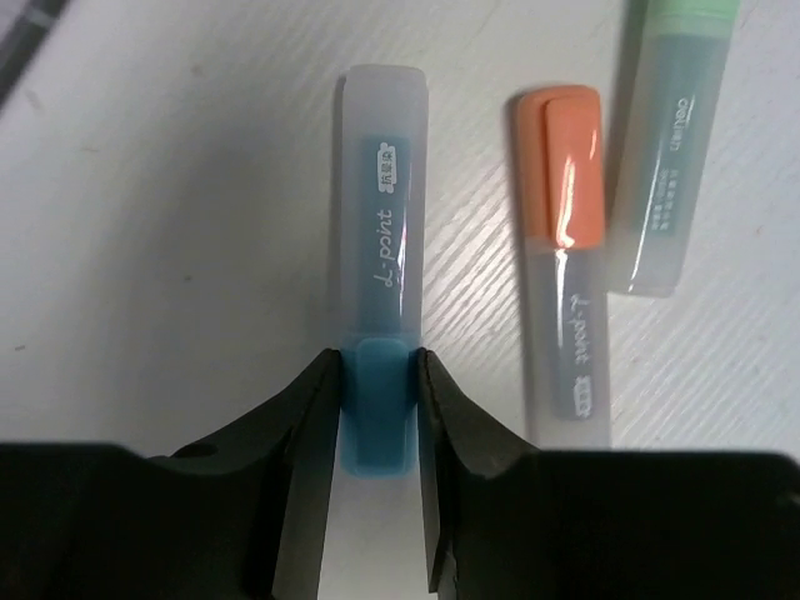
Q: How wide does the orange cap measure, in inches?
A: 0.9
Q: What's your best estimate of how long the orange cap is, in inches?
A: 1.7
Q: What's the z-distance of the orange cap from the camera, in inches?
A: 5.2
